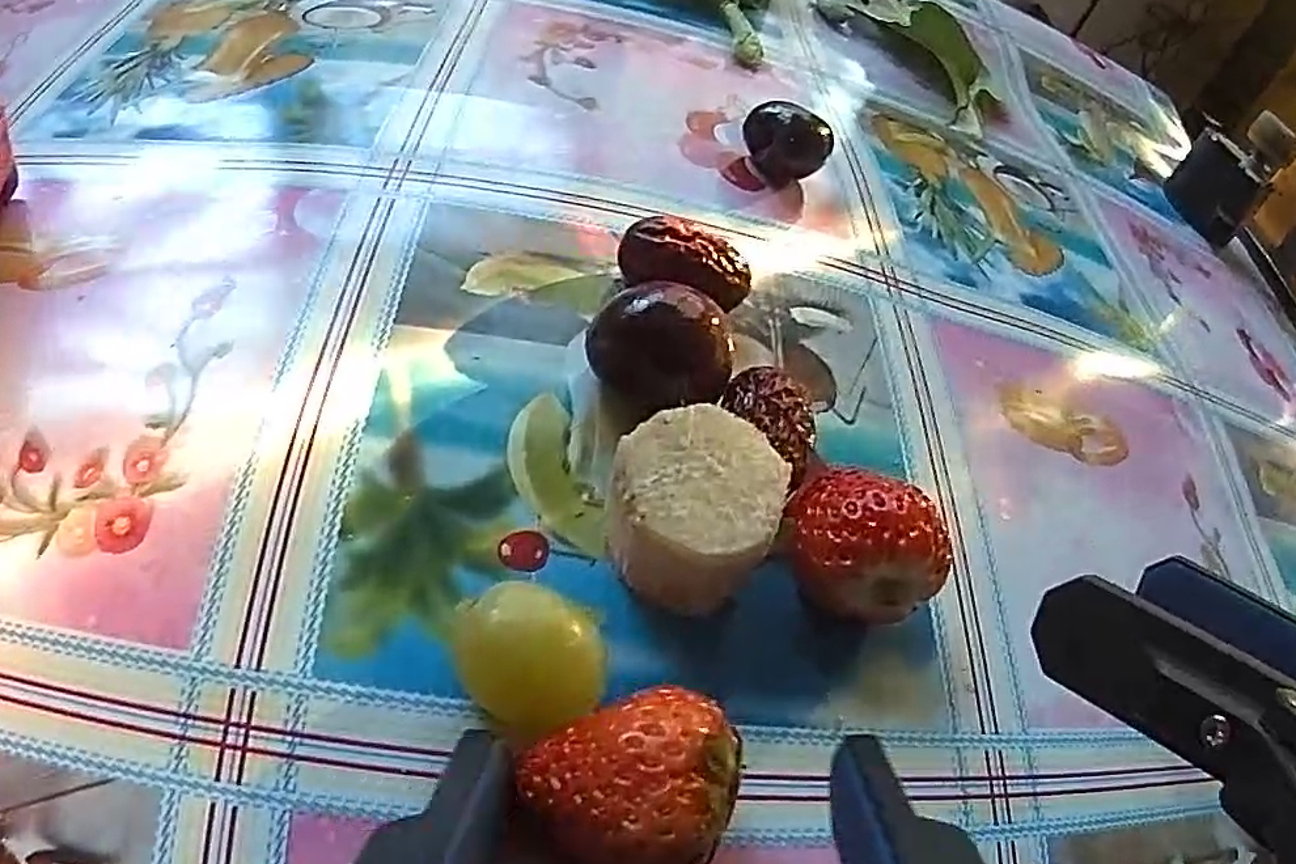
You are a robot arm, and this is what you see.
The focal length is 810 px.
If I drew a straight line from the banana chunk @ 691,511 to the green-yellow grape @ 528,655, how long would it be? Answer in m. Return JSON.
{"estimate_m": 0.037}
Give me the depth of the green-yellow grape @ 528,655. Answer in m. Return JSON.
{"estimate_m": 0.118}
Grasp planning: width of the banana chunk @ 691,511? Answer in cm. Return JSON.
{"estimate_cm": 2.9}
